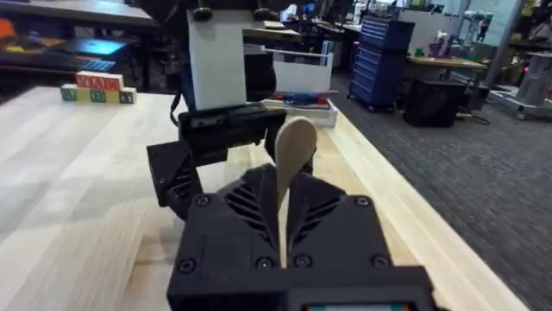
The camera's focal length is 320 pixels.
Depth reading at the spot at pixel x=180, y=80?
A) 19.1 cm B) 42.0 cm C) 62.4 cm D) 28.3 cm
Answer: B
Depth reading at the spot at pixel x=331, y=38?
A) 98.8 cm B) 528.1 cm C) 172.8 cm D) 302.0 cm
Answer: B
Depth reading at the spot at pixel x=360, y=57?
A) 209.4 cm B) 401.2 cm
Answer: B
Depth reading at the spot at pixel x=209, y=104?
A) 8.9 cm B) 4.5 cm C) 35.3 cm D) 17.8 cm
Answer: C
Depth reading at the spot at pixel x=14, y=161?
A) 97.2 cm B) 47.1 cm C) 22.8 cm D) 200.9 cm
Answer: B
